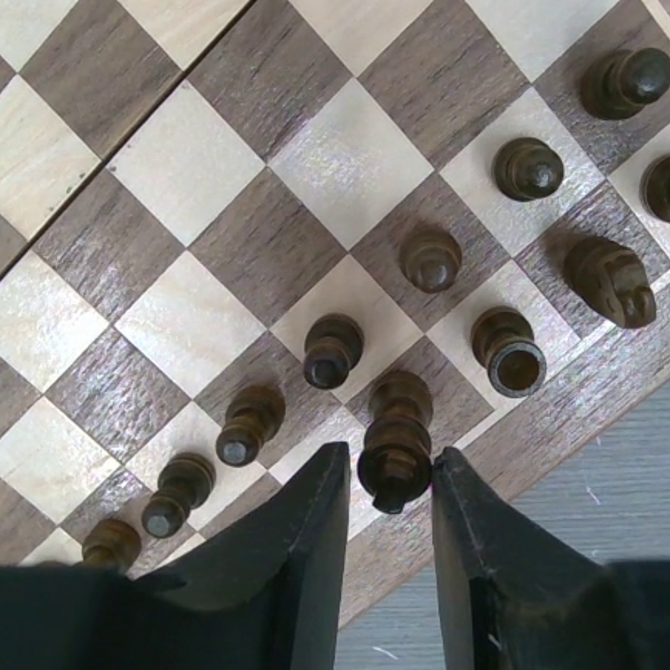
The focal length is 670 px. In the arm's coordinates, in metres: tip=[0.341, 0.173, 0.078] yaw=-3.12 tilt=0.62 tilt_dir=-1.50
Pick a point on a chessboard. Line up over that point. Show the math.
Chessboard: at (87, 189)
Where the gripper would land: (385, 459)
Error right in the picture ≈ -0.078 m
Error up in the picture ≈ 0.060 m
Picture right, in the arm's axes = (cos(yaw), sin(yaw)) = (cos(-3.12), sin(-3.12)) = (-1.000, -0.022)
Picture up, in the arm's axes = (-sin(yaw), cos(yaw)) = (0.022, -1.000)
Move = error right × picture right + error up × picture up = -0.078 × (-1.000, -0.022) + 0.060 × (0.022, -1.000) = (0.079, -0.058) m
New position = tip + move = (0.341, 0.173) + (0.079, -0.058) = (0.420, 0.115) m
Length of the move = √(0.079² + (-0.058)²) = 0.098 m
Lined up before the move (within 0.02 m)? 0.098 ≥ 0.02, so no
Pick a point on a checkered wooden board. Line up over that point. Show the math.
Checkered wooden board: at (318, 142)
Where the gripper would land: (385, 459)
Error right in the picture ≈ -0.017 m
Error up in the picture ≈ 0.070 m
Picture right, in the arm's axes = (cos(yaw), sin(yaw)) = (cos(-3.12), sin(-3.12)) = (-1.000, -0.022)
Picture up, in the arm's axes = (-sin(yaw), cos(yaw)) = (0.022, -1.000)
Move = error right × picture right + error up × picture up = -0.017 × (-1.000, -0.022) + 0.070 × (0.022, -1.000) = (0.019, -0.070) m
New position = tip + move = (0.341, 0.173) + (0.019, -0.070) = (0.360, 0.103) m
Length of the move = √(0.019² + (-0.070)²) = 0.073 m
Lined up before the move (within 0.02 m)? 0.073 ≥ 0.02, so no
